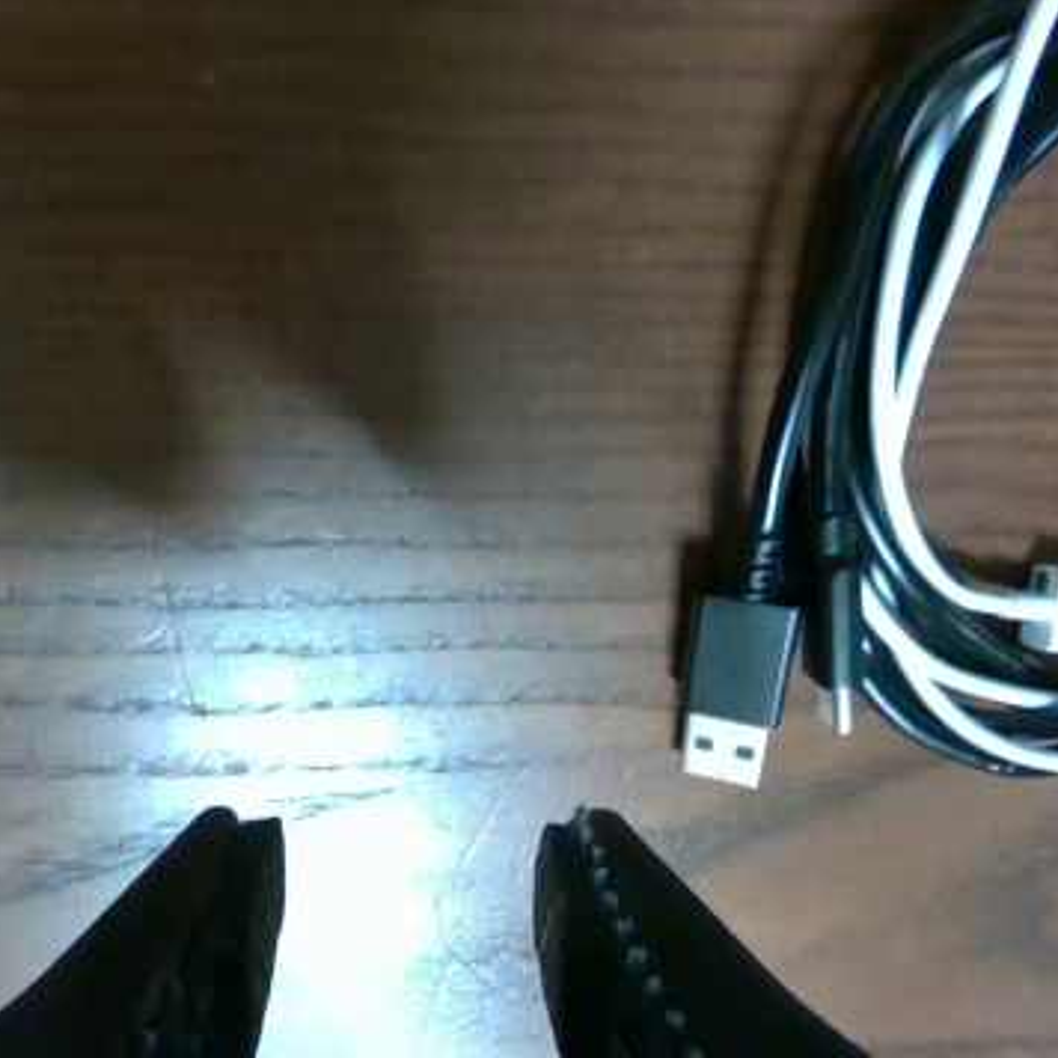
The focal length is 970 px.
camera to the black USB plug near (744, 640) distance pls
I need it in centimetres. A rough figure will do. 14
